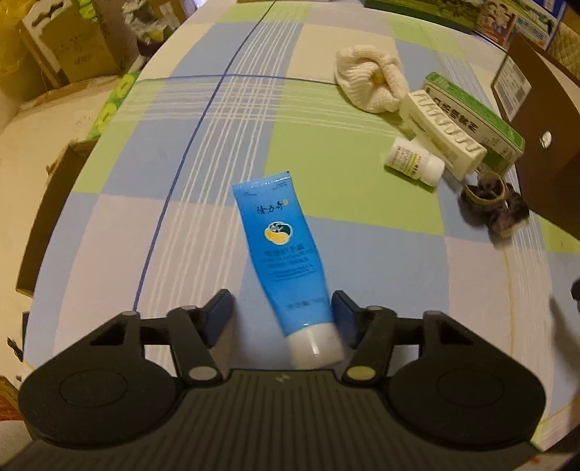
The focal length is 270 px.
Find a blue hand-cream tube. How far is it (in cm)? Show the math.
Location: (281, 242)
Edge pixels: (260, 282), (320, 262)
Span in the image = sqrt((320 - 260)^2 + (282 - 262)^2) = 63 px
True span: about 3.9 cm
Distance from the camera = focal length * true span / span in the image = 270 * 3.9 / 63 = 16.7 cm
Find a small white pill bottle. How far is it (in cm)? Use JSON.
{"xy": [407, 157], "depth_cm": 19.0}
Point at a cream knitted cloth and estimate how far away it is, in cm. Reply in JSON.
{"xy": [371, 77], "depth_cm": 21.8}
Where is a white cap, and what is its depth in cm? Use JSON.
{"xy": [434, 169], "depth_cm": 18.6}
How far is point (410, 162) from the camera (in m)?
0.19
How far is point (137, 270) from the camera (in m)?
0.18
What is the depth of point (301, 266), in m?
0.16
